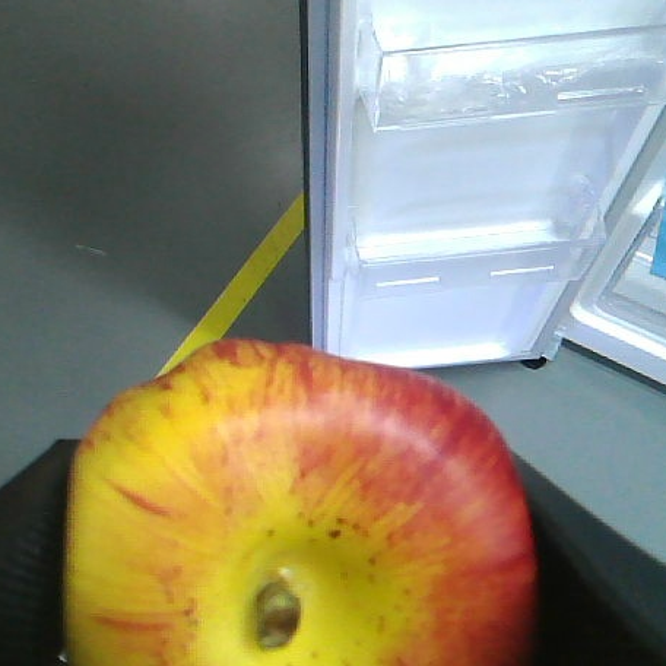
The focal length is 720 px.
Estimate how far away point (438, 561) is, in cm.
9.2
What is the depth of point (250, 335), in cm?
132.3
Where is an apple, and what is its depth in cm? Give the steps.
Pixel: (297, 514)
Edges: (69, 514), (527, 514)
Span in the image = 527 − 69 = 458 px
Physical span ≈ 6.0 cm
Depth = focal length × physical span / span in the image = 720 × 6.0 / 458 = 9.4 cm
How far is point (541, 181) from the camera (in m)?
0.82
